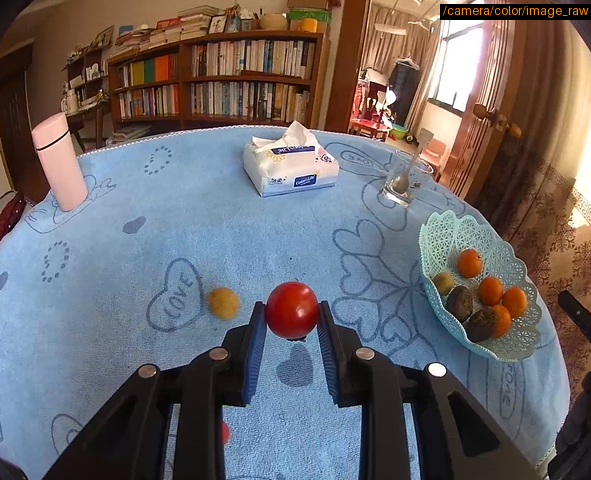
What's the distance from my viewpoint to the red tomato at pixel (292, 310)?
The camera is 4.2 inches from the red tomato at pixel (292, 310).
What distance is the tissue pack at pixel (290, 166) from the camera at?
Estimated at 12.5 inches.
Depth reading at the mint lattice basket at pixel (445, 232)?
I'd estimate 11.0 inches.
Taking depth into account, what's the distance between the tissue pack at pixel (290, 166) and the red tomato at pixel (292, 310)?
I'd say 9.9 inches.
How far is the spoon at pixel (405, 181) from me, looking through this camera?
13.7 inches, roughly.
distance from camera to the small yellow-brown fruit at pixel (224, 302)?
Maybe 7.4 inches.
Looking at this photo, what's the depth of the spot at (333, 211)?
It's about 12.6 inches away.
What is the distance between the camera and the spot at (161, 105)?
I'd estimate 50.4 inches.
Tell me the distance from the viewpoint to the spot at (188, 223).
Close to 10.6 inches.
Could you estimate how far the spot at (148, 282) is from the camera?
Estimated at 8.1 inches.
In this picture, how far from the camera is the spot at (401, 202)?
About 14.5 inches.
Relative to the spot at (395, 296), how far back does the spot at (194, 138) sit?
About 6.3 inches further away.
